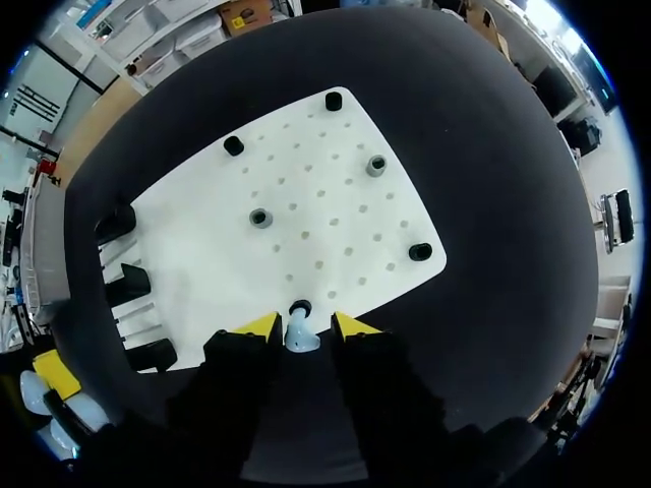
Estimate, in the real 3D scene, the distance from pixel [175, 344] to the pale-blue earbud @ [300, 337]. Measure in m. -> About 0.118m
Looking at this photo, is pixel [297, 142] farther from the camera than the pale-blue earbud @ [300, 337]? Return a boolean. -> True
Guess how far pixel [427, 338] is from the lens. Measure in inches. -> About 4.8in
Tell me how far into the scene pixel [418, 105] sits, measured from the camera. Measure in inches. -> About 5.6in
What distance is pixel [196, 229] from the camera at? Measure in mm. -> About 140mm
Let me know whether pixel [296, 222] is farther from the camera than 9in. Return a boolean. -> False
